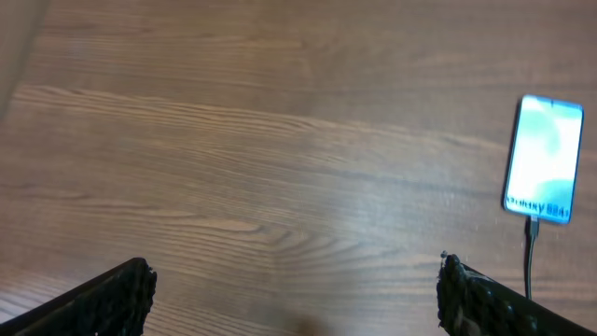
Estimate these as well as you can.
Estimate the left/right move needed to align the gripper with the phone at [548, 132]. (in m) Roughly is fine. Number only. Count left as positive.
-0.33
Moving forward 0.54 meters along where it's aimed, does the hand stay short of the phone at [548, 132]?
No.
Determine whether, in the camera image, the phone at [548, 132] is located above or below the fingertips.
Above.
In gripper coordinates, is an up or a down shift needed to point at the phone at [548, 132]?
down
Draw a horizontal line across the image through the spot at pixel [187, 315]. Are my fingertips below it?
No.
